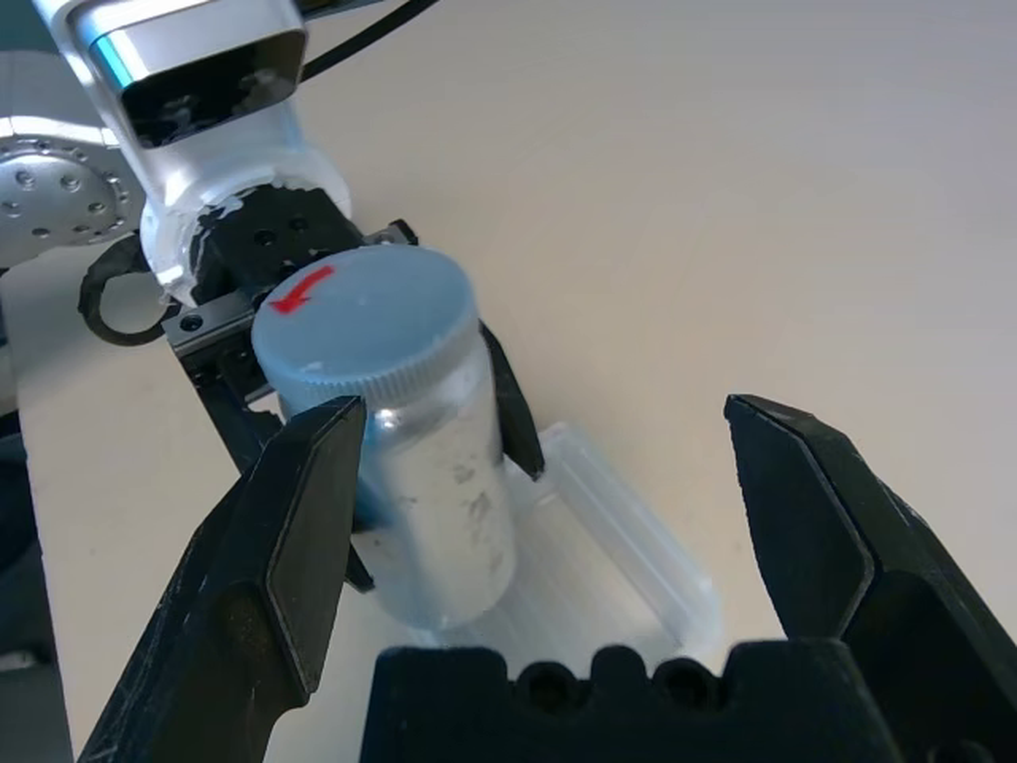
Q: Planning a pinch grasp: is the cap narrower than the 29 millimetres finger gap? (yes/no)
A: no
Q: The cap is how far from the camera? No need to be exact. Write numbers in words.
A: one hundred forty-two millimetres
